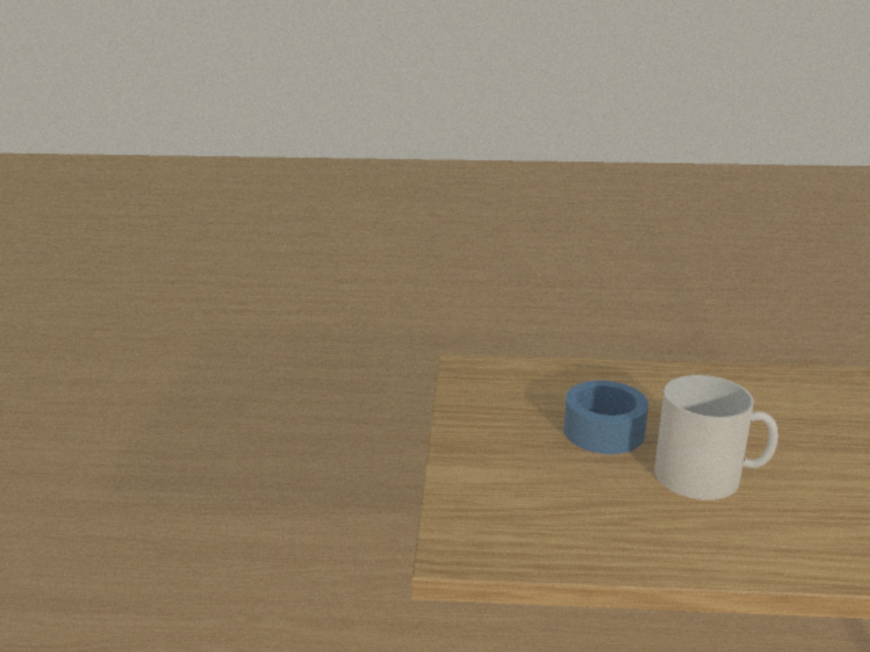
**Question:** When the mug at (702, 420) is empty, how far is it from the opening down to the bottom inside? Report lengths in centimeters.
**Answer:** 10.2 cm

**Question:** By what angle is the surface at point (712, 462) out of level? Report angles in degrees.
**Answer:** 90 deg

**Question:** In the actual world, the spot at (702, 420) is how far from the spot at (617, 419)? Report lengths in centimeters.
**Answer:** 13.4 cm

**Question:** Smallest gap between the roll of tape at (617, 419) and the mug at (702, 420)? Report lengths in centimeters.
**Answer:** 3.4 cm

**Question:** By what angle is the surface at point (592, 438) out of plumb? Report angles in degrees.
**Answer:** 0 deg

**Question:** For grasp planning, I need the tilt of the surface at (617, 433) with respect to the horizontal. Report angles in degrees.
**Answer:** 90 deg

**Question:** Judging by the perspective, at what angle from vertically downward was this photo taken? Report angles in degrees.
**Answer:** 65 deg

